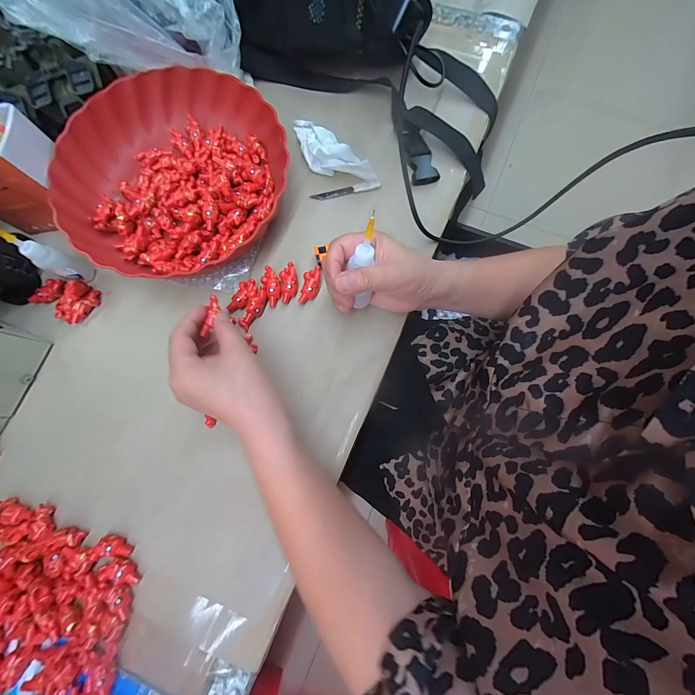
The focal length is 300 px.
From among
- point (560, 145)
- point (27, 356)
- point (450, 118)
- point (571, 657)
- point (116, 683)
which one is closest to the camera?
point (571, 657)

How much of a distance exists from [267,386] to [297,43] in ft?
1.35

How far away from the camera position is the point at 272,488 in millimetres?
229

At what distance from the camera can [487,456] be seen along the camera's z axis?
0.23m

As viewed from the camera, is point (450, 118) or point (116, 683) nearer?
point (116, 683)

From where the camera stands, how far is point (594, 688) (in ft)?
0.44

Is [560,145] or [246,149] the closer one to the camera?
[246,149]

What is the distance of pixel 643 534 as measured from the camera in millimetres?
136

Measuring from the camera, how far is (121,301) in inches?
13.64

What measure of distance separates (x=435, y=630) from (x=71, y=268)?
1.543 feet

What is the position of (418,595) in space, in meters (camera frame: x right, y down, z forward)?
(0.055, 0.192, 0.233)

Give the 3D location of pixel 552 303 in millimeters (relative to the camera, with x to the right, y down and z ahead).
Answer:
(161, -34, 235)

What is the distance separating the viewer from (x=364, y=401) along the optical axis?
0.31 m

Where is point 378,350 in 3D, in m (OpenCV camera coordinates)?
(0.033, 0.003, 0.315)

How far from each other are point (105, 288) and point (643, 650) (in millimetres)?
503

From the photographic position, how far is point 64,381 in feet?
1.10

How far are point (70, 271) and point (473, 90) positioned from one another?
20.24 inches

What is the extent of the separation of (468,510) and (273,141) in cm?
42.8

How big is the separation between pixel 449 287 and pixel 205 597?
367 millimetres

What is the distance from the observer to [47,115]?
339 millimetres

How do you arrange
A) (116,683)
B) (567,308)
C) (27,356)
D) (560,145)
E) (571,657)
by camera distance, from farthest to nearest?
1. (560,145)
2. (27,356)
3. (116,683)
4. (567,308)
5. (571,657)

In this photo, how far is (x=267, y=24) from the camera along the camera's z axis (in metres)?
0.35
